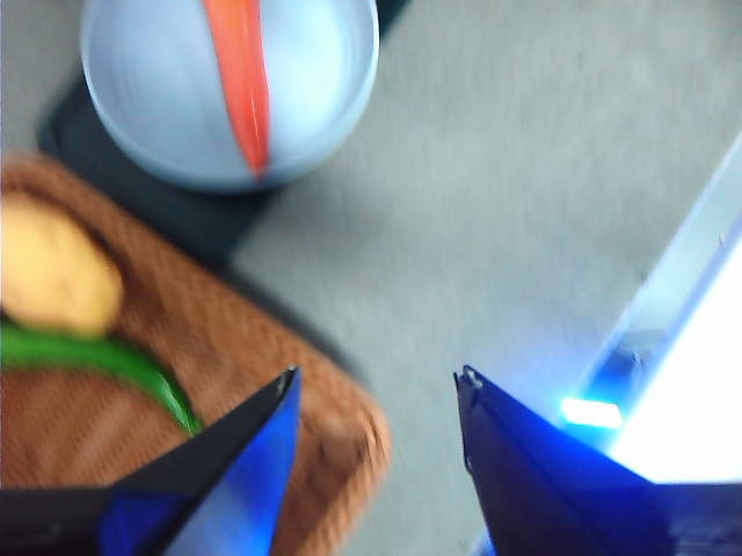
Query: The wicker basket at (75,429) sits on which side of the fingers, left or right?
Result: Left, no doubt.
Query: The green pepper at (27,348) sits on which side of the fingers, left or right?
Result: Left, no doubt.
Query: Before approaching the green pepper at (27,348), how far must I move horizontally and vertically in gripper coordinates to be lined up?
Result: Move 218 mm left and 83 mm down.
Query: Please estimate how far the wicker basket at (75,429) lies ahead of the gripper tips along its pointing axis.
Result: Roughly 179 mm ahead of the tips.
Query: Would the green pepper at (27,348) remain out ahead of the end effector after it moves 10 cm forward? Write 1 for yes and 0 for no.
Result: 1
